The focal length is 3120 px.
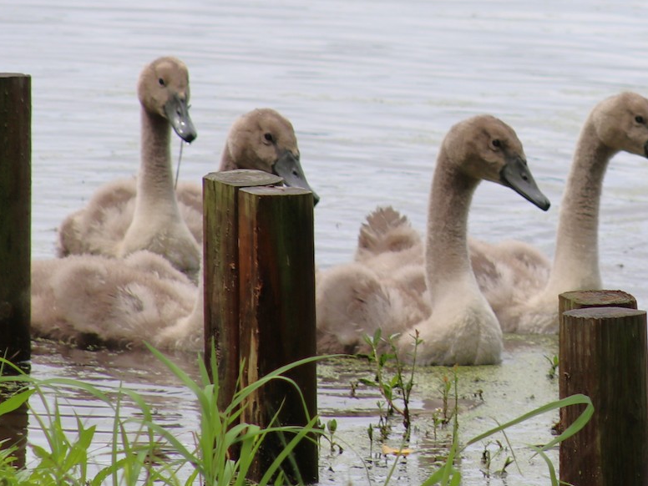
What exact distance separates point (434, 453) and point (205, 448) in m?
3.60

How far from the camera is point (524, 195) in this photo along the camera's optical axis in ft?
49.8

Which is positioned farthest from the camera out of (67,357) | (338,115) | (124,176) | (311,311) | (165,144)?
(338,115)

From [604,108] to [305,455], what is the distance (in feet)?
19.8

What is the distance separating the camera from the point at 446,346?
14572mm

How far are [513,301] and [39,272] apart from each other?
275cm

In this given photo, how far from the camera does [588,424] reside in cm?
870

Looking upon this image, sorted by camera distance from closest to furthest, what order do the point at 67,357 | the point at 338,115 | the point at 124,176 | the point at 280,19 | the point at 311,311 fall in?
the point at 311,311
the point at 67,357
the point at 124,176
the point at 338,115
the point at 280,19

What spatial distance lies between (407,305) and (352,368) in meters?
0.91

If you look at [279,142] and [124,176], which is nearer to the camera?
[279,142]

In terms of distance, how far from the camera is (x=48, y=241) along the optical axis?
18864 millimetres

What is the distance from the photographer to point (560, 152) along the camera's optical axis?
24997 mm

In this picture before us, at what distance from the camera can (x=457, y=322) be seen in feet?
47.9

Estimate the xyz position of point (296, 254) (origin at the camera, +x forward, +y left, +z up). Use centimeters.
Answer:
(1020, 9, -4)

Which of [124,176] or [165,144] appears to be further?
[124,176]

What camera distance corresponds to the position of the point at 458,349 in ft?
47.8

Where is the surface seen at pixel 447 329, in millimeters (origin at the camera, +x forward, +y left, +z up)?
(14587, -577, -405)

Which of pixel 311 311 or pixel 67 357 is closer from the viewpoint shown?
pixel 311 311

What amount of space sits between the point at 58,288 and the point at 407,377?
1.87m

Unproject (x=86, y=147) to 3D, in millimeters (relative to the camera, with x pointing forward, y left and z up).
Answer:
(24086, 1834, 738)

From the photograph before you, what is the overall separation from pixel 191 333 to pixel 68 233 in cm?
380

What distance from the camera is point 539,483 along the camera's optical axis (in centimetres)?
1129

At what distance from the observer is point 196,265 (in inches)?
683
